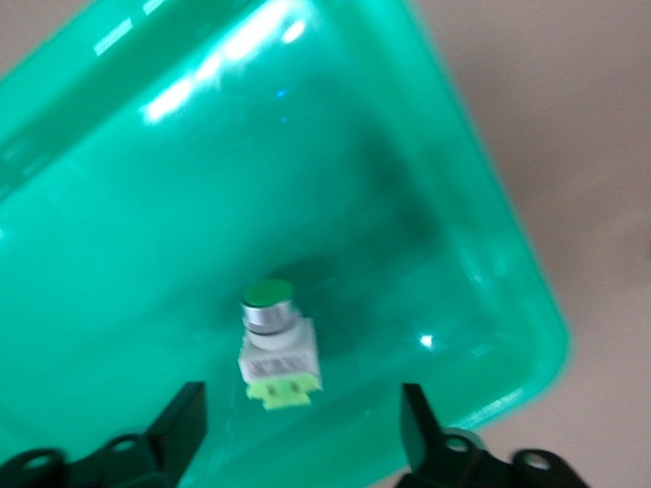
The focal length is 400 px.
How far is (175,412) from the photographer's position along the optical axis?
12.7 cm

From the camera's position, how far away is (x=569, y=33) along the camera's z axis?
162mm

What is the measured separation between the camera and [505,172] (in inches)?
7.30

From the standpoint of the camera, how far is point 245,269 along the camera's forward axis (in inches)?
7.72

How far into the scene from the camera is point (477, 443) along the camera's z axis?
0.363 ft

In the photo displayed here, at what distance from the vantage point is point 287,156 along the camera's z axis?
173 mm

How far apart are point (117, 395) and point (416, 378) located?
6.88 inches

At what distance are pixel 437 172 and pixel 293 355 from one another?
106 mm

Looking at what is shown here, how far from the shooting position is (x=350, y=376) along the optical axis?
0.762 feet

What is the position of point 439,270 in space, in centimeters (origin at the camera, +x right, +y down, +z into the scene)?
(5.8, 1.2, 20.5)

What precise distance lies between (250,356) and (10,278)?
4.81 inches

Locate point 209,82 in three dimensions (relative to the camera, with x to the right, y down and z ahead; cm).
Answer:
(-4.8, -6.7, 15.8)

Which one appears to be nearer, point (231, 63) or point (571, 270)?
point (231, 63)

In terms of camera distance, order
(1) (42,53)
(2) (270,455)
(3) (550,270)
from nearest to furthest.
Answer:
(1) (42,53), (3) (550,270), (2) (270,455)

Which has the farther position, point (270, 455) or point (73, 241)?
point (270, 455)

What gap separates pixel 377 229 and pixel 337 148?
0.044 m

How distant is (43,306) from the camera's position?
19.6 cm

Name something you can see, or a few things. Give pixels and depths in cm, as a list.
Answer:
- green button [277,346]: 18.4 cm
- tray [122,203]: 17.7 cm
